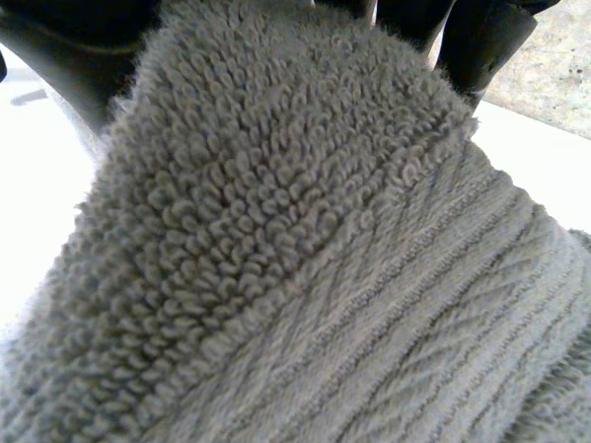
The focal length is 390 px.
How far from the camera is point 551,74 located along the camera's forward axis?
0.540 m

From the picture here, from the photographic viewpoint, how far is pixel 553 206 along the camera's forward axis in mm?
400

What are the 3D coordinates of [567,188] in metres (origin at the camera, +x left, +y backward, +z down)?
(-0.302, -0.430, -0.036)

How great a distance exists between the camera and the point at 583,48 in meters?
0.507

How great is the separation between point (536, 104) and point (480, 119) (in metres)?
0.104

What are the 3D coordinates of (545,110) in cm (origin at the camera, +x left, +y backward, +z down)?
(-36.2, -56.0, -16.2)

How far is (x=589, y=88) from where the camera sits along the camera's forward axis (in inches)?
20.48

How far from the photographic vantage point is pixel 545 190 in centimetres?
42.1

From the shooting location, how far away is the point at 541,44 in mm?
533

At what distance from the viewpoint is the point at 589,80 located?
517mm

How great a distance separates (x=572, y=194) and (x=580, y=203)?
1.4cm

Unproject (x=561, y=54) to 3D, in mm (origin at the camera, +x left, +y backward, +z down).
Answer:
(-362, -523, -227)

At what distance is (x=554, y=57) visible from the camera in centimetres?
52.9

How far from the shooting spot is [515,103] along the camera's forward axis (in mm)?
579

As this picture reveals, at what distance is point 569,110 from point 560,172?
151 mm
